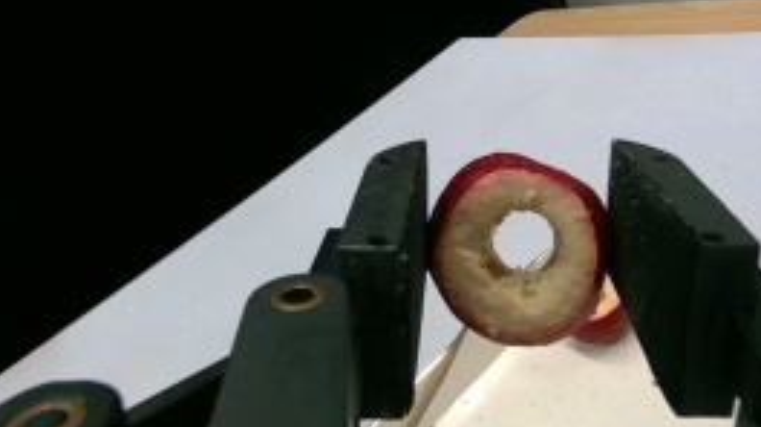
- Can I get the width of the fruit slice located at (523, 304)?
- roughly 23 mm
